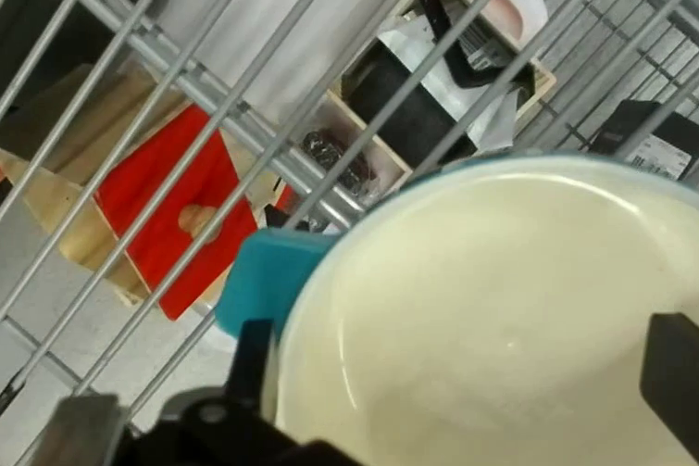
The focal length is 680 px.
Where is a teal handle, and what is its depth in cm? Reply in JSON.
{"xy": [265, 274], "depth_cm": 16.8}
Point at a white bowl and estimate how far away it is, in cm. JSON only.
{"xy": [518, 316], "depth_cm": 18.0}
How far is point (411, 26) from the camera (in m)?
0.553
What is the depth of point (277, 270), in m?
0.167
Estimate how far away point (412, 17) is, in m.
0.558
